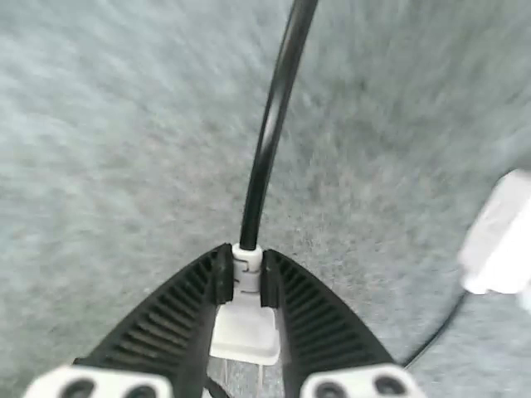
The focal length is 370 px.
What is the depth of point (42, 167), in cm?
16.9
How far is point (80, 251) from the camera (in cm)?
18.4
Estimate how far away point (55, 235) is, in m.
0.18
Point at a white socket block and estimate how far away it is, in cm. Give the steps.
Position in the image: (494, 254)
Opposite edges: (494, 188), (494, 290)
Size in the image = 290 - 188 = 102 px
True size ≈ 4.8 cm
Distance = focal length * true size / size in the image = 370 * 4.8 / 102 = 17.4 cm
